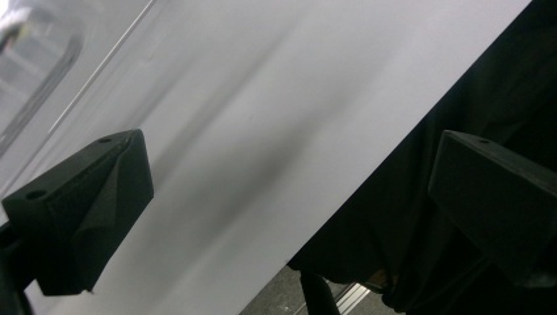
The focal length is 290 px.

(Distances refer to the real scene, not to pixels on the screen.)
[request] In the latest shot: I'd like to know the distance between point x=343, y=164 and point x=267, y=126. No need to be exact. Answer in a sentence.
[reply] The direct distance between point x=343, y=164 and point x=267, y=126 works out to 4cm.
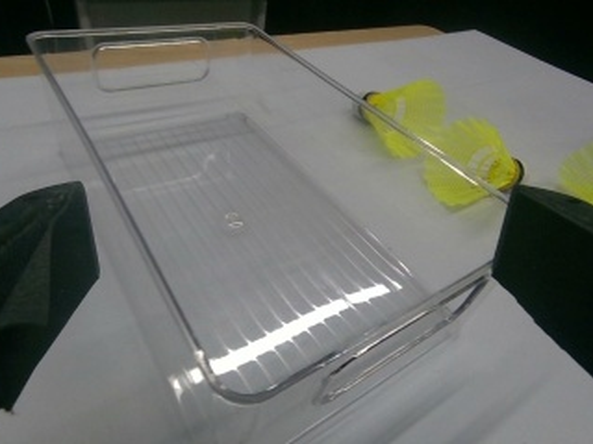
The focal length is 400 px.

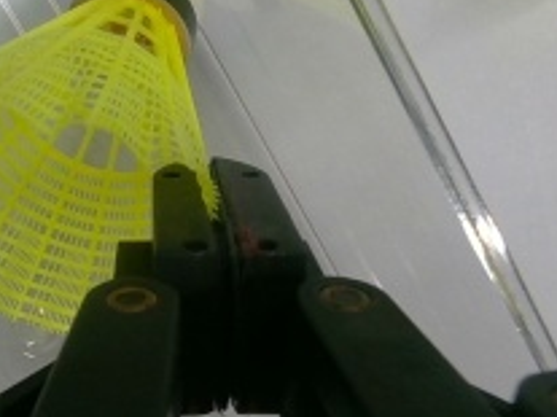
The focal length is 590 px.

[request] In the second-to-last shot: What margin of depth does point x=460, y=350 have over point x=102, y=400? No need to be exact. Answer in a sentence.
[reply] The extra depth of point x=460, y=350 over point x=102, y=400 is 5cm.
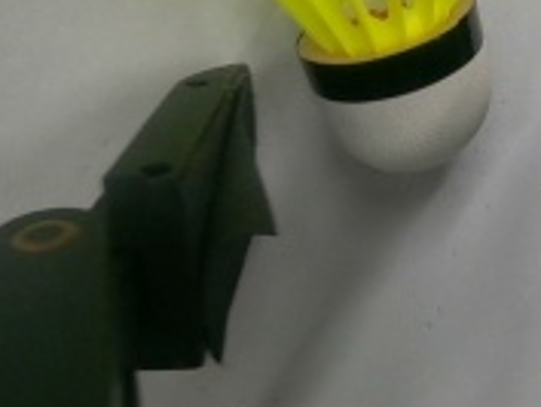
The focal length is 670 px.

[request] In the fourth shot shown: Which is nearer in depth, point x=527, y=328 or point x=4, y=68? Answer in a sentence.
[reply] Of point x=527, y=328 and point x=4, y=68, the lower depth value goes to point x=4, y=68.
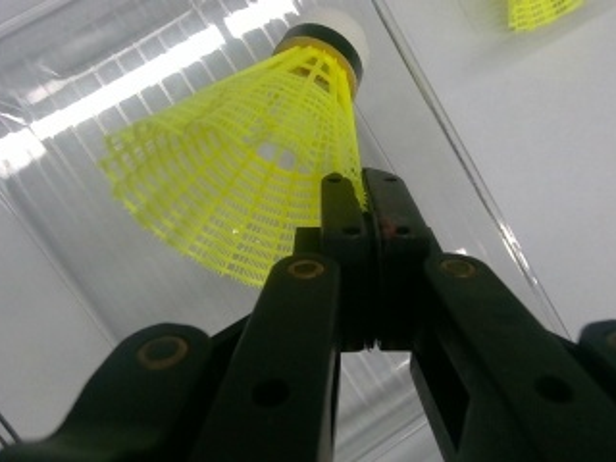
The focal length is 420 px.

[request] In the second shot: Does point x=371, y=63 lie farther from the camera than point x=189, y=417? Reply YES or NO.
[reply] YES
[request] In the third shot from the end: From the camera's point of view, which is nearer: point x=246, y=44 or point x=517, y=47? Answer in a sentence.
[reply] When point x=246, y=44 and point x=517, y=47 are compared by distance to the camera, the closer is point x=246, y=44.
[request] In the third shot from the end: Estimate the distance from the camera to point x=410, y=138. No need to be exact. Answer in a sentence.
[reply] Point x=410, y=138 has a depth from the camera of 17cm.
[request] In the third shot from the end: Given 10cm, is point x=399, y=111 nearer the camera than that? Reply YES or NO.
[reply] NO
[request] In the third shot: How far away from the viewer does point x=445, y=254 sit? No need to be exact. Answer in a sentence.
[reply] From where the picture was taken, point x=445, y=254 is about 18cm away.
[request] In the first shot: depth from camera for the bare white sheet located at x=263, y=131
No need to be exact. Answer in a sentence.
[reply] The camera is separated from the bare white sheet located at x=263, y=131 by 13cm.
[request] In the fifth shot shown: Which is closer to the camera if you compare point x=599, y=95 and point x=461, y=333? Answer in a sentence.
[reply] Of point x=599, y=95 and point x=461, y=333, nearest the camera position is point x=461, y=333.
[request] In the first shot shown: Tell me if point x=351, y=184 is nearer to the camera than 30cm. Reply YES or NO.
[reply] YES
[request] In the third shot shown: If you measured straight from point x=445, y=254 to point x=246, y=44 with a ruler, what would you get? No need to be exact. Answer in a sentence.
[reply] The vector from point x=445, y=254 to point x=246, y=44 has a length of 8cm.
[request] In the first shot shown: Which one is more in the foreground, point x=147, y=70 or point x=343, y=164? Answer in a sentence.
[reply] Between point x=147, y=70 and point x=343, y=164, the one that comes first in depth is point x=147, y=70.
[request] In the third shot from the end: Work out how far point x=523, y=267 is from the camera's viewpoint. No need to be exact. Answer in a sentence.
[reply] Point x=523, y=267 has a depth from the camera of 18cm.
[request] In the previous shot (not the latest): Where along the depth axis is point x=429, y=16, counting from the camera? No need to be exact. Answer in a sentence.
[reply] Along the camera's viewing axis, point x=429, y=16 is 8cm out.
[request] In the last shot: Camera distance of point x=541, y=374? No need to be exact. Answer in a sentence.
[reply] Point x=541, y=374 appears at a camera distance of 5cm.
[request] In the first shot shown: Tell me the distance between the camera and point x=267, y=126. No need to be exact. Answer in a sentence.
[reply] From the lens, point x=267, y=126 is about 13cm away.
